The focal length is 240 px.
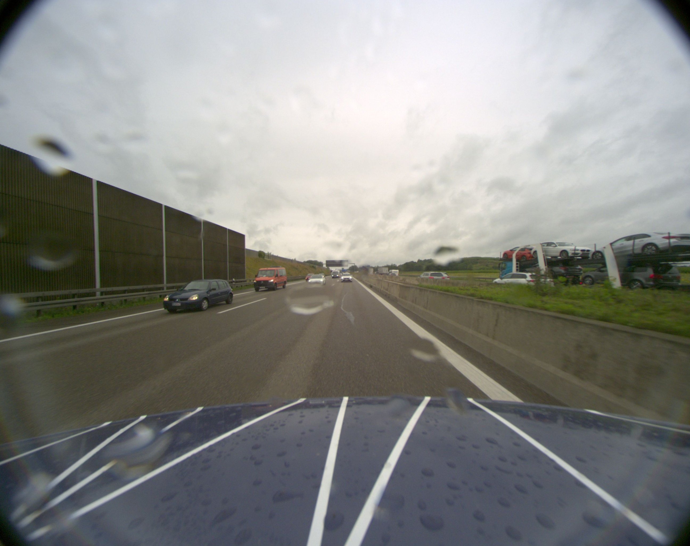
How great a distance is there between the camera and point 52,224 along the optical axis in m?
11.6

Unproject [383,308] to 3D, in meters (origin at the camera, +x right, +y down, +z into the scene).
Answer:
(1.63, 1.47, 10.76)

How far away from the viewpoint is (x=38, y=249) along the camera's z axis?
36.2 feet

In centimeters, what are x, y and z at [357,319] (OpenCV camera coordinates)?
(40, 152, 846)

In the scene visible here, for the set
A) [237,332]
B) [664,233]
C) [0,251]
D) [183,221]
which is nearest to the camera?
[237,332]

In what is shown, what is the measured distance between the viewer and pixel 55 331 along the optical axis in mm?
8245

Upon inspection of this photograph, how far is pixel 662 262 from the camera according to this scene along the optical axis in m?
14.1

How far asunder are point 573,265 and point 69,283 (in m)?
31.3

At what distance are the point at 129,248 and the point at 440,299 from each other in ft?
62.5

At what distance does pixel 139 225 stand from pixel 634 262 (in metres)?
30.3

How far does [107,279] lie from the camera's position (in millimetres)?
14235

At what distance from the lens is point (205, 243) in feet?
78.9

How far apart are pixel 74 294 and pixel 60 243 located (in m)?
2.73

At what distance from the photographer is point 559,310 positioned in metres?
4.36

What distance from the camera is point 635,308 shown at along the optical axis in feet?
13.3

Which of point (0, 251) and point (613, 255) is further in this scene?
point (613, 255)

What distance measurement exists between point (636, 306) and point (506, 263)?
23.3 meters

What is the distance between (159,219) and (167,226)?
2.76 ft

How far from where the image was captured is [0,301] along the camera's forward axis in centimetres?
905

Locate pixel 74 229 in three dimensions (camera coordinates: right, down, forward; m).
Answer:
(-14.05, -2.35, 12.50)

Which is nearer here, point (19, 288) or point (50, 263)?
point (19, 288)

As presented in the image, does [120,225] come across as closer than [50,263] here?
No

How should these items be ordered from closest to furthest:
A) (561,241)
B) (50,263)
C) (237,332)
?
(237,332) → (50,263) → (561,241)
